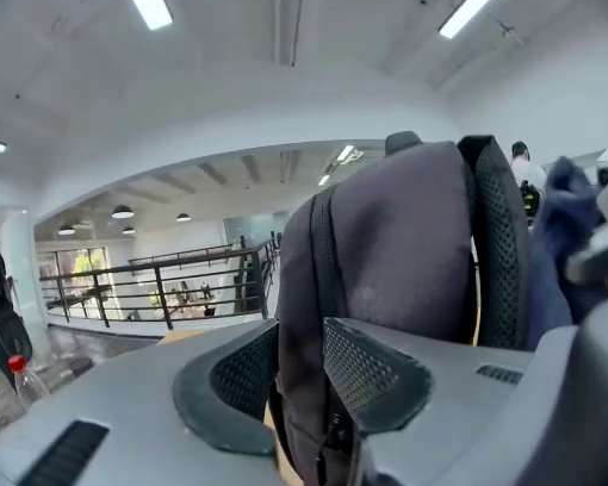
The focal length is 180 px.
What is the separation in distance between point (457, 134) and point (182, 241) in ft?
24.058

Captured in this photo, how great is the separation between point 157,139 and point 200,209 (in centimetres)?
347.9

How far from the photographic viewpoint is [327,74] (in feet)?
6.258

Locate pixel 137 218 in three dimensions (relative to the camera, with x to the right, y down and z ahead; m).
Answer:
(-5.125, -0.687, 4.338)

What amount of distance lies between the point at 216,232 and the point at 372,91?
5281mm

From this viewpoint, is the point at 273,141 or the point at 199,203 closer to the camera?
the point at 273,141

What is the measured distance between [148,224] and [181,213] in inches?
47.30

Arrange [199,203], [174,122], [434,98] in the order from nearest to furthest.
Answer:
1. [174,122]
2. [434,98]
3. [199,203]

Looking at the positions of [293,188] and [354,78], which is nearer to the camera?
[354,78]

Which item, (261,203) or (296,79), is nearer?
(296,79)

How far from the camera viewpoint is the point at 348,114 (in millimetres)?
2029

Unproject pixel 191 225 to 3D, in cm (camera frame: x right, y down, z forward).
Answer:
(-351.0, -50.8, 505.4)

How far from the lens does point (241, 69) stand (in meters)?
1.732

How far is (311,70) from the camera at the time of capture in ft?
6.143

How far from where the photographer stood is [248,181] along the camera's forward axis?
16.535 ft

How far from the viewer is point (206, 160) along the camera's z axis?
1950 mm

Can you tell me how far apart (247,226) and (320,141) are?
3967 millimetres

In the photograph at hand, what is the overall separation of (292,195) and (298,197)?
186 millimetres

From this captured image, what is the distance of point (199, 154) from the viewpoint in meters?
1.839

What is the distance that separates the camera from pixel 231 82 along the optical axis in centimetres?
175.3

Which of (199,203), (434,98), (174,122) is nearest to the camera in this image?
(174,122)

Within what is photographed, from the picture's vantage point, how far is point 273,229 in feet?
17.949

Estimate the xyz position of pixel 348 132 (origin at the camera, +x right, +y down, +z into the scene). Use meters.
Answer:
(0.583, -1.417, 2.054)
